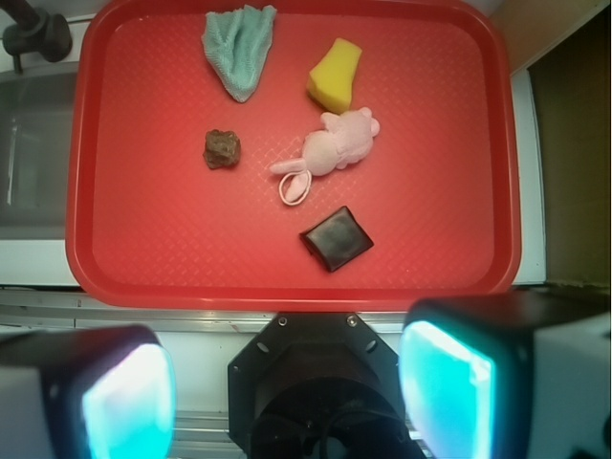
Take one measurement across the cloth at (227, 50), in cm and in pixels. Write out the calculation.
True size: about 5.6 cm
Opposite edges: (203, 47), (266, 55)
Size in pixels = sqrt((266 - 203)^2 + (55 - 47)^2) = 64 px
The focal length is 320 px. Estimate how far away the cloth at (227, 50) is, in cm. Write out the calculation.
Distance = focal length * true size / size in pixels = 320 * 5.6 / 64 = 28.0 cm
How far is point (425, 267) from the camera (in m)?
0.285
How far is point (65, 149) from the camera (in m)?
0.289
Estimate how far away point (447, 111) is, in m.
0.294
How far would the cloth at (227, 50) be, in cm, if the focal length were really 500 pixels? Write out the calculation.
Distance = focal length * true size / size in pixels = 500 * 5.6 / 64 = 43.8 cm
